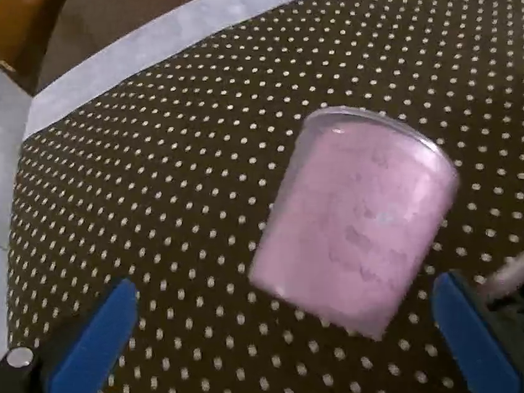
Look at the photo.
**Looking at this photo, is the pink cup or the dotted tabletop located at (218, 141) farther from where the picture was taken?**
The dotted tabletop.

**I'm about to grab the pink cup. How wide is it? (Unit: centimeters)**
6 cm.

